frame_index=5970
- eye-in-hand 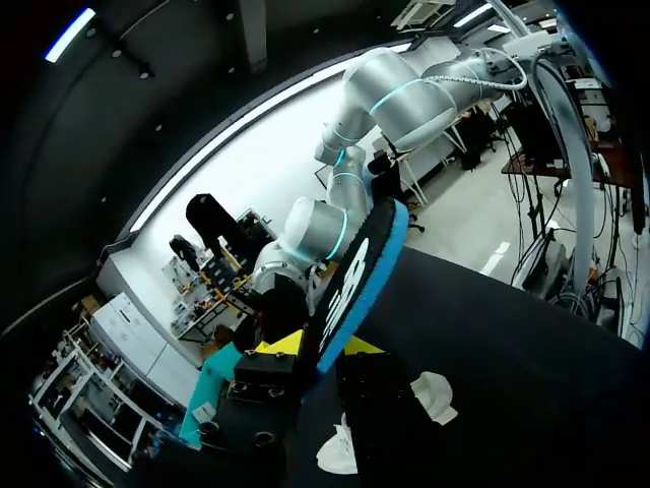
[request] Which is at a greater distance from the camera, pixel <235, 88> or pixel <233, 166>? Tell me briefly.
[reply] Pixel <233, 166>, I'd say.
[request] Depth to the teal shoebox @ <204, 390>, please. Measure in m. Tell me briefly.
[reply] Looks like 0.59 meters.
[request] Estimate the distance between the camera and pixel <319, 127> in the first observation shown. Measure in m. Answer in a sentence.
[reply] Pixel <319, 127> in the first observation shown sits about 2.89 meters away.
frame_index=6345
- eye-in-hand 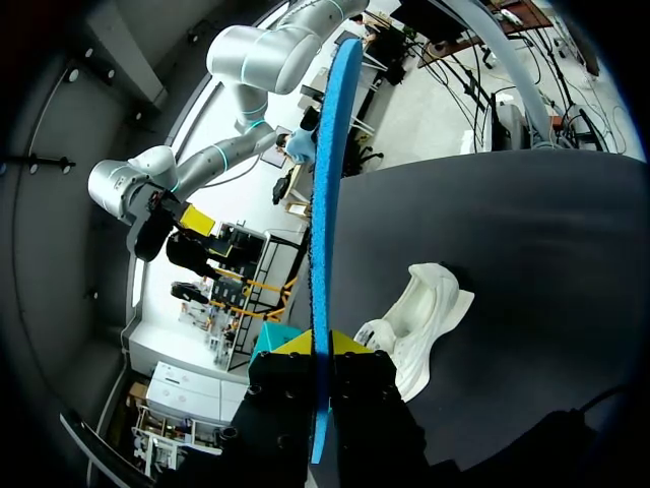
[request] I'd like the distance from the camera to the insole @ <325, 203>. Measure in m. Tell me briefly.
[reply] Approximately 0.07 meters.
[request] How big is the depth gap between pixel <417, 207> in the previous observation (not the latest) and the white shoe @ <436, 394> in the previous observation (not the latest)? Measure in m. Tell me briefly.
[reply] Something like 2.73 meters.
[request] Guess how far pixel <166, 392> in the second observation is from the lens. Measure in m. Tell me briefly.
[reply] Approximately 1.80 meters.
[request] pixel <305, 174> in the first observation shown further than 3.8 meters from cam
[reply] Nope.
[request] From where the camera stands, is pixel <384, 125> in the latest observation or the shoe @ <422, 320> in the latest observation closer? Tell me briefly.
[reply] the shoe @ <422, 320> in the latest observation
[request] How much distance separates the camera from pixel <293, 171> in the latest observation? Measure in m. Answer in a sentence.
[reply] It's 2.71 meters away.
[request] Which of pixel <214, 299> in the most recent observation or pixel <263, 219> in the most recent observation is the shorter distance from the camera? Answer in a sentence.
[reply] Pixel <214, 299> in the most recent observation is closer to the camera.
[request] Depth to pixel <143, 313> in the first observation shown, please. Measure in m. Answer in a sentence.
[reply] The depth is 2.34 meters.
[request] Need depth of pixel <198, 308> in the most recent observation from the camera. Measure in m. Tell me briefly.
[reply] Somewhere near 3.05 meters.
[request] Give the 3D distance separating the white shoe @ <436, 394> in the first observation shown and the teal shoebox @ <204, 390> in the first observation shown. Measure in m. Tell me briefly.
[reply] Looks like 0.78 meters.
